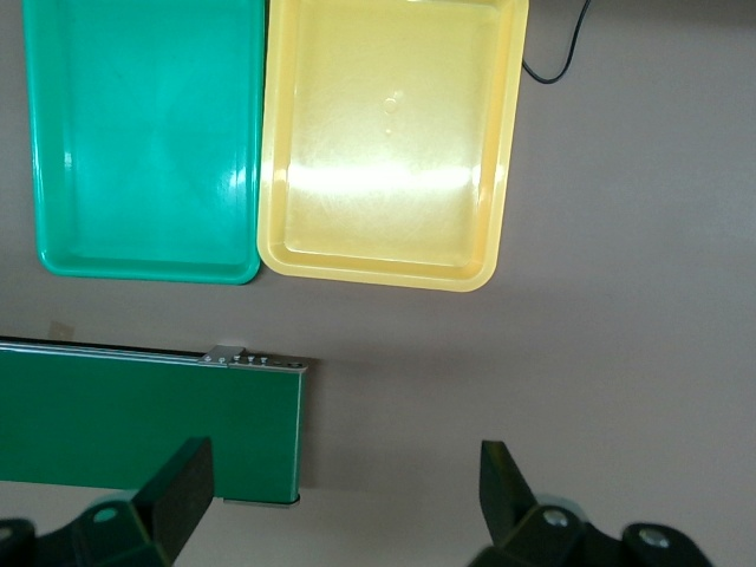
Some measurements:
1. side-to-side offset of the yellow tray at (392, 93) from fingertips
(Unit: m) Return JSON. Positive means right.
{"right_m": 0.027}
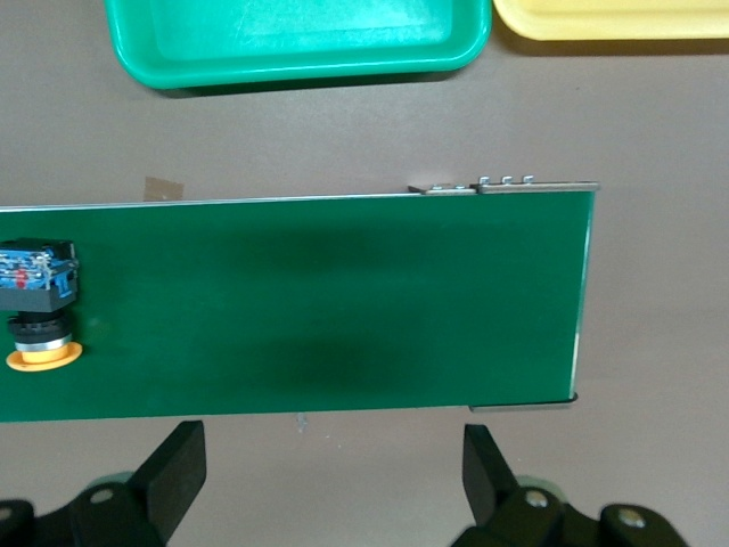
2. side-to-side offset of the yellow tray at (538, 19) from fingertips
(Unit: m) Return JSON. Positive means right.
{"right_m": 0.125}
